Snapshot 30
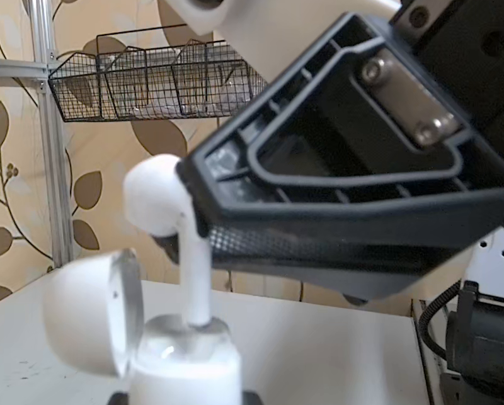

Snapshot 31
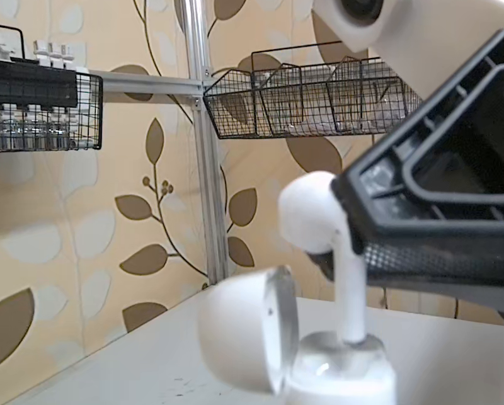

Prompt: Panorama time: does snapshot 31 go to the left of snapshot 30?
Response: Yes

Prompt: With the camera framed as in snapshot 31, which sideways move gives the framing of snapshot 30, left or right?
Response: Right

